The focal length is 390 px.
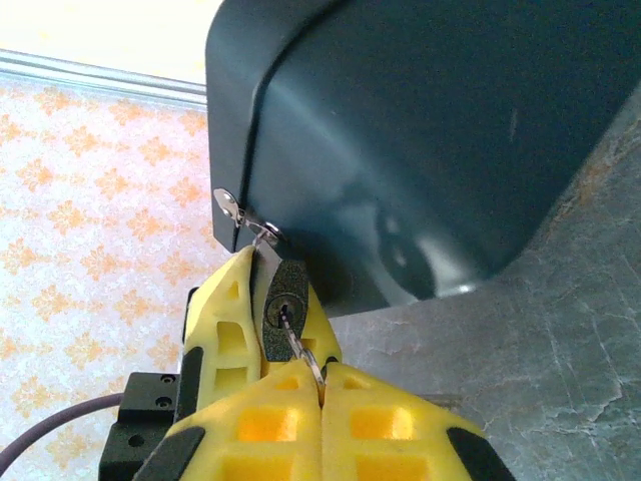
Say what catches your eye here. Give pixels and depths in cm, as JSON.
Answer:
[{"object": "key", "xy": [293, 329], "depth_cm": 12.0}, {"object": "padlock", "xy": [283, 301], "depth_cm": 11.9}]

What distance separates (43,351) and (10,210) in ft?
0.784

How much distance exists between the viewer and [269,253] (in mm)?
127

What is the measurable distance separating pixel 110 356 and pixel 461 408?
60.6cm

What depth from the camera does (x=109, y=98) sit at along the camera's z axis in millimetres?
724

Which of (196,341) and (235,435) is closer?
(235,435)

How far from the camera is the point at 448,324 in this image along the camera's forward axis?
0.232m

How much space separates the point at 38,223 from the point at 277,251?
700 millimetres

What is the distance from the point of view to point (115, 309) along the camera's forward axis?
0.651m

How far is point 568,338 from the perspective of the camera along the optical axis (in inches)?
5.92

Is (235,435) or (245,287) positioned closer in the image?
(235,435)

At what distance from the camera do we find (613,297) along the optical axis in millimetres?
134

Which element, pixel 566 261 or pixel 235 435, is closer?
pixel 235 435

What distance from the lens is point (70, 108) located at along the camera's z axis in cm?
70.3

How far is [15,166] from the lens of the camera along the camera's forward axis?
2.165 feet

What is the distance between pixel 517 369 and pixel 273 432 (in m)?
0.141

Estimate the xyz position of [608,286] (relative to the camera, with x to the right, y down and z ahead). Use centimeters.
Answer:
(10.0, 1.7, 13.6)

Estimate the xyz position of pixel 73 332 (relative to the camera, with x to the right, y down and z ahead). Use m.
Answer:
(-0.407, 0.154, 0.629)
